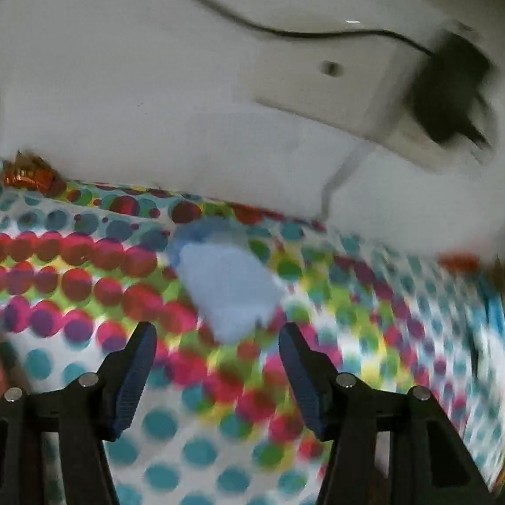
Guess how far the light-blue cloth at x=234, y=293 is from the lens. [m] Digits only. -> 0.175
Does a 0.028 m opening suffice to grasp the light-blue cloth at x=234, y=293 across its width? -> no
